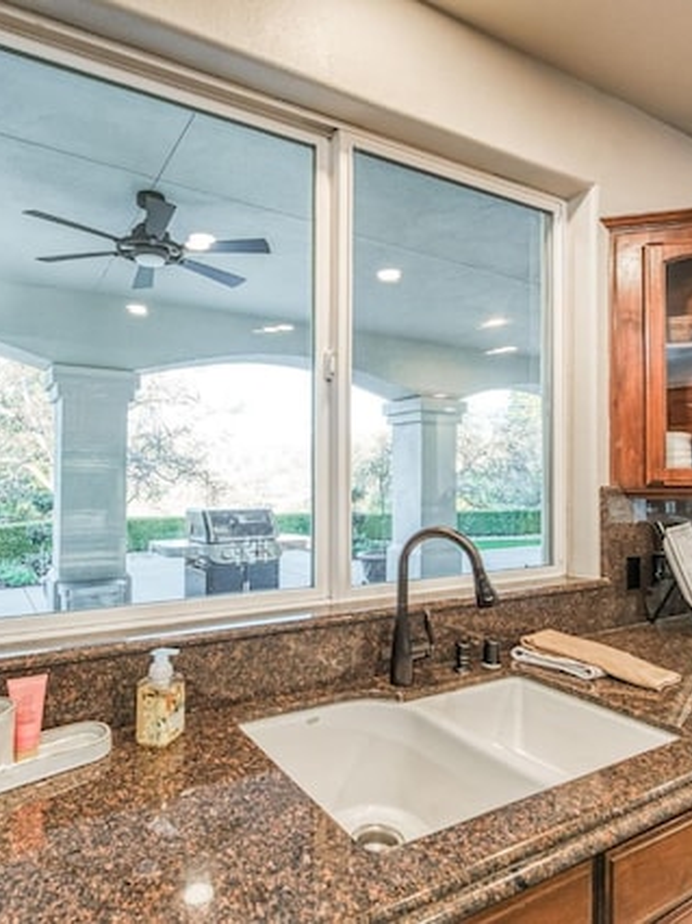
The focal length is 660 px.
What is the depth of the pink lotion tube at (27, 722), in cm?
106.5
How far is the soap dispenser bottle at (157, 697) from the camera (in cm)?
115.9
